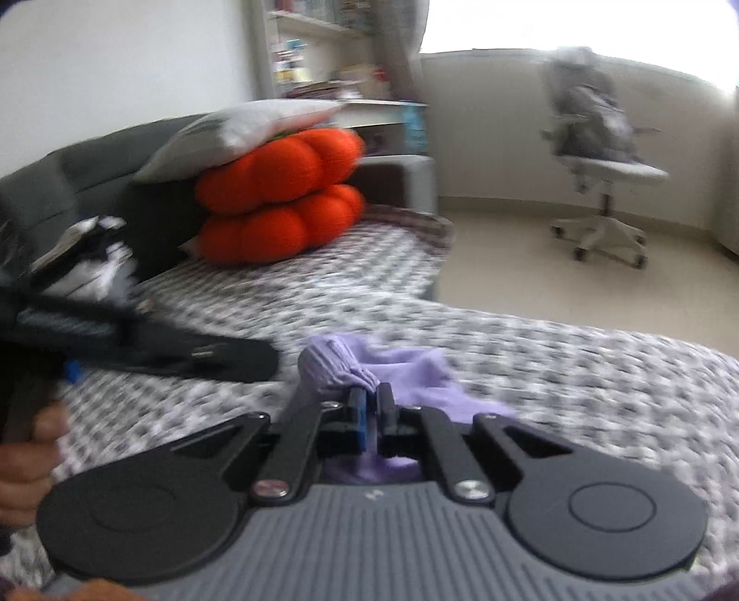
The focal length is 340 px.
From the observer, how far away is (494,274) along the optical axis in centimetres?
137.9

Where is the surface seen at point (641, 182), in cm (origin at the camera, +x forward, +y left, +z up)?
(107.9, -117.8, 54.2)

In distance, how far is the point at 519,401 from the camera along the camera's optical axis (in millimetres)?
265

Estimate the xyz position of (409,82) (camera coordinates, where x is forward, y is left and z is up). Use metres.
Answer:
(1.811, -0.243, 1.398)

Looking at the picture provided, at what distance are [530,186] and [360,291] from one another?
2.00 meters

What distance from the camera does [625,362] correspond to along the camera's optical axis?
269 millimetres

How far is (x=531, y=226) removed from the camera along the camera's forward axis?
6.022 feet

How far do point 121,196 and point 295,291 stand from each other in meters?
0.59

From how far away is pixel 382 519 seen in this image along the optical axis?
0.05 m

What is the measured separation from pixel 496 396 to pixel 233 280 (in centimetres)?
51.5

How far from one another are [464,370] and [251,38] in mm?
1630

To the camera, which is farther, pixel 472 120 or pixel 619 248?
pixel 472 120

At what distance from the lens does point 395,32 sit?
163.3cm

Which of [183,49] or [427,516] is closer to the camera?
[427,516]

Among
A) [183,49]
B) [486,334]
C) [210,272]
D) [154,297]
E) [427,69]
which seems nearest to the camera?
[486,334]

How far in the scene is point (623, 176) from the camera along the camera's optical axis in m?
1.09

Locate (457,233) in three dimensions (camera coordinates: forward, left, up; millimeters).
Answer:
(1846, -486, 410)

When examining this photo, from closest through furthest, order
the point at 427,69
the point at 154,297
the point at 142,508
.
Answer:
the point at 142,508, the point at 154,297, the point at 427,69

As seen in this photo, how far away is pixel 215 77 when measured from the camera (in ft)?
3.47

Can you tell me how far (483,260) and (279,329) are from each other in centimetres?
129.0

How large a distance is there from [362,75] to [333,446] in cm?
214.8

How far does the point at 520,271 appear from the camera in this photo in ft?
4.52

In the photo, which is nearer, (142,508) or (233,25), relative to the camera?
(142,508)
